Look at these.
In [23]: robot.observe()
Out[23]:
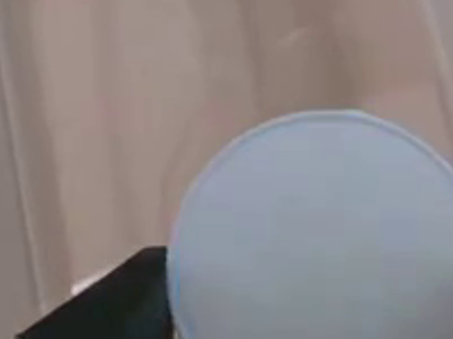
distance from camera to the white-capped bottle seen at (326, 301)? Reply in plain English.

4.0 inches or so.

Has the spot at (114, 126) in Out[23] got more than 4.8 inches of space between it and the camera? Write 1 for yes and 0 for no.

1

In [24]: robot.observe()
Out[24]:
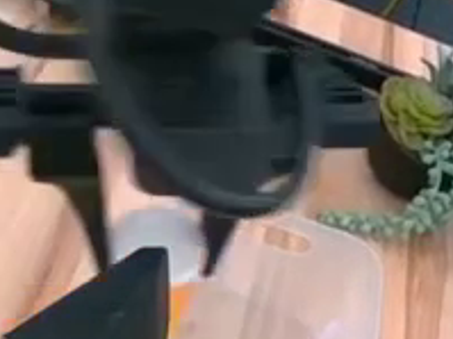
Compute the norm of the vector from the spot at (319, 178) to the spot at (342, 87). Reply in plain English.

The distance is about 10.8 inches.

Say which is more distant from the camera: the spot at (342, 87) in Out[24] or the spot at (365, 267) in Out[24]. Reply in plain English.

My answer is the spot at (365, 267) in Out[24].

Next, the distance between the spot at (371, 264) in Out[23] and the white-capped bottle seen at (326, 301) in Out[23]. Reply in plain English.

I'd say 0.3 inches.

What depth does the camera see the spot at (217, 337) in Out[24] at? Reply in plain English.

I'd estimate 18.6 inches.

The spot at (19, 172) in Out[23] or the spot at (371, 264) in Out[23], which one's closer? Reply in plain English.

The spot at (371, 264) in Out[23] is nearer.

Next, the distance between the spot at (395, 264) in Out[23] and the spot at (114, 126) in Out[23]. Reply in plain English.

Around 4.6 inches, point to point.

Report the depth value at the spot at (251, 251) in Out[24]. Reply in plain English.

About 20.7 inches.

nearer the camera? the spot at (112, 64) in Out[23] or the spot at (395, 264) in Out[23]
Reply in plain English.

The spot at (395, 264) in Out[23], I think.

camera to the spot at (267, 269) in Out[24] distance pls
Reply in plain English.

About 20.5 inches from the camera.

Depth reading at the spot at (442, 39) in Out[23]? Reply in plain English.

8.1 inches from the camera.

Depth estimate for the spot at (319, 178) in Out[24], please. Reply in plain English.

Somewhere near 23.4 inches.

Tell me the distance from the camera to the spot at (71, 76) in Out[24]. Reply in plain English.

22.8 inches or so.

